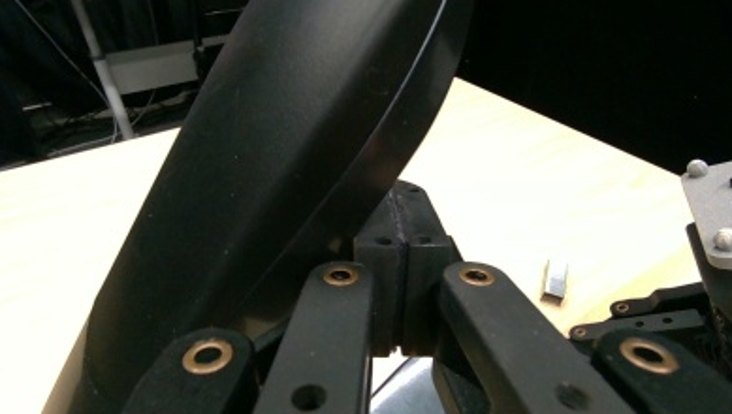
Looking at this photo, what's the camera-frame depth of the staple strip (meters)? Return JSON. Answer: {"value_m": 0.3}
